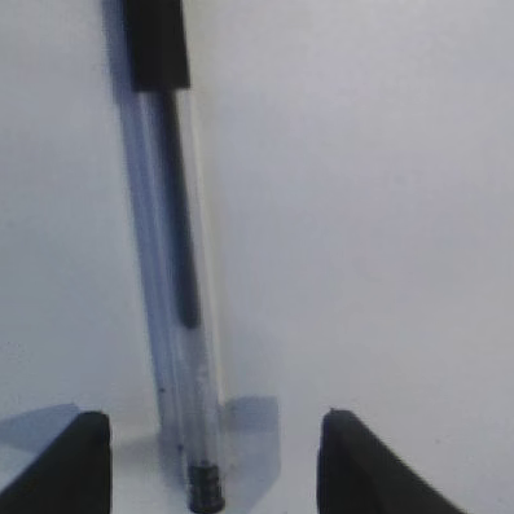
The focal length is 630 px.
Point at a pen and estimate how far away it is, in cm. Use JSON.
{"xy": [154, 22], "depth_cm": 10.6}
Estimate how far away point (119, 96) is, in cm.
11.3
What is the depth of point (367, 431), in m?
0.107
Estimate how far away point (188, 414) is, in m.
0.131
